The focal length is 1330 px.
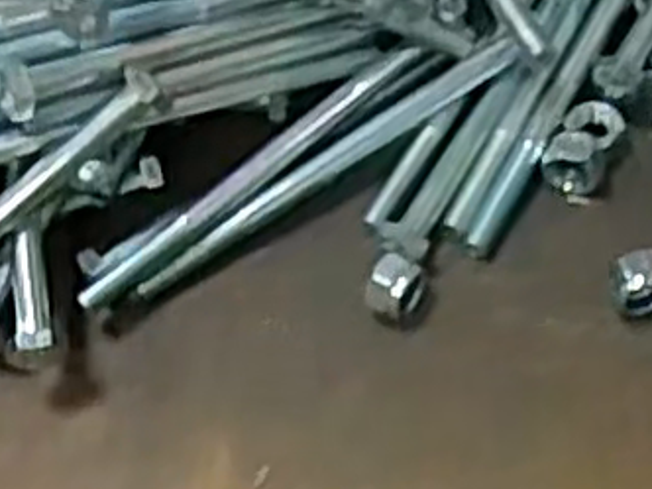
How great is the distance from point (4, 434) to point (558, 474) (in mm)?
164

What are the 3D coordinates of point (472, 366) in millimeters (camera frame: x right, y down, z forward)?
(44, 36, 396)

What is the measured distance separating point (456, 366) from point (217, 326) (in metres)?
0.07

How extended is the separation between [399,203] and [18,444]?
137mm

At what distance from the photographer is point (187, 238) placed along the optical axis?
16.51 inches

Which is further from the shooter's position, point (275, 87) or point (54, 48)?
point (275, 87)

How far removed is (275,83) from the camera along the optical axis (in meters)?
0.44

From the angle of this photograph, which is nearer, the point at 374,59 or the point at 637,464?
the point at 637,464

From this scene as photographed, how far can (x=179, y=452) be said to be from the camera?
0.39 m

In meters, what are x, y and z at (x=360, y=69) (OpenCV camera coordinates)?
(0.012, -0.059, 0.449)

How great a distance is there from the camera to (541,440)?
1.249ft

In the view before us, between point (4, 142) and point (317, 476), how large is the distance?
136 millimetres

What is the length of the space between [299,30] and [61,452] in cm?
15.5

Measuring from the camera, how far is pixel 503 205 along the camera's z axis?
1.368 ft

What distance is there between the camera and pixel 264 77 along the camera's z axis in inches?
17.19

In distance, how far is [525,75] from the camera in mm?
442

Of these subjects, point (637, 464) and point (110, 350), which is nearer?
point (637, 464)

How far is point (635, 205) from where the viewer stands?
420 millimetres

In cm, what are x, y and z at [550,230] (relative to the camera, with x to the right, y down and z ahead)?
(7.1, -0.4, 41.8)

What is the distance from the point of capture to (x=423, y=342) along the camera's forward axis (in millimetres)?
402

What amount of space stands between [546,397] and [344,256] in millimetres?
78
